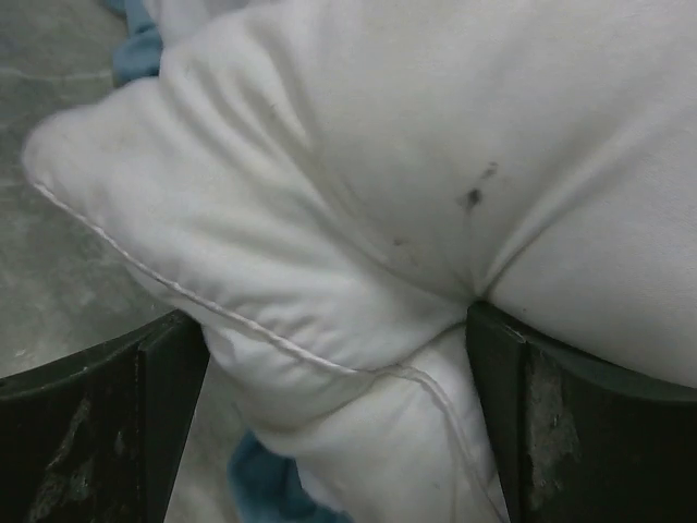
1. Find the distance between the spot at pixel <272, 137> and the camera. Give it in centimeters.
about 11.5 centimeters
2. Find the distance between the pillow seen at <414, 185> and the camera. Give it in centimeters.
about 10.7 centimeters
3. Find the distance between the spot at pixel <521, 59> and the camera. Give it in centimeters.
about 9.2 centimeters
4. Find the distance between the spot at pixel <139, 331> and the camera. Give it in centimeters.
about 11.4 centimeters
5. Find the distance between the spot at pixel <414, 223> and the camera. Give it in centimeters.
about 11.2 centimeters
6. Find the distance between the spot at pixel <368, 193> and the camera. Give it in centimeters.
about 11.2 centimeters
